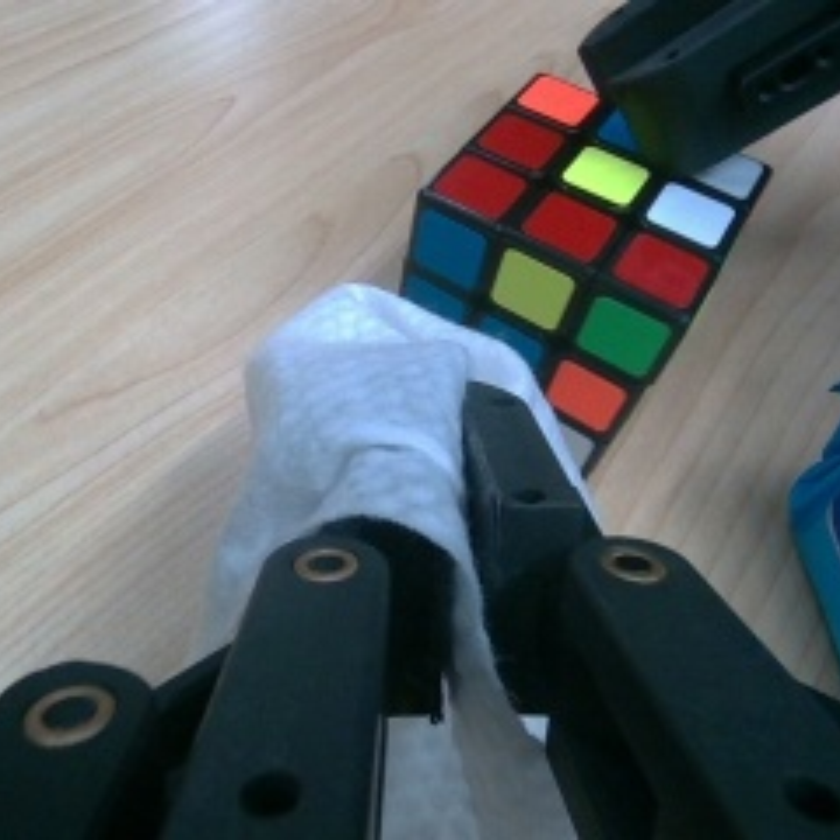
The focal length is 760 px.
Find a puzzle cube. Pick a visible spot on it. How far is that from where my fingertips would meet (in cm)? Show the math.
Where the fingertips would meet: at (428, 471), depth ≈ 11.4 cm
Puzzle cube: at (572, 243), depth ≈ 14.3 cm
Ahead = object depth - fingertip depth = 14.3 - 11.4 = 2.9 cm
Right of the fingertips ≈ 3.0 cm
Down from the fingertips ≈ -4.1 cm
Total distance = √(ahead² + right² + down²) = √(2.9² + 3.0² + (-4.1)²) = 5.8 cm
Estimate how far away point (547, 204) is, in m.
0.149
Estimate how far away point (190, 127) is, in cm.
24.3
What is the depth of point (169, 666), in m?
0.147
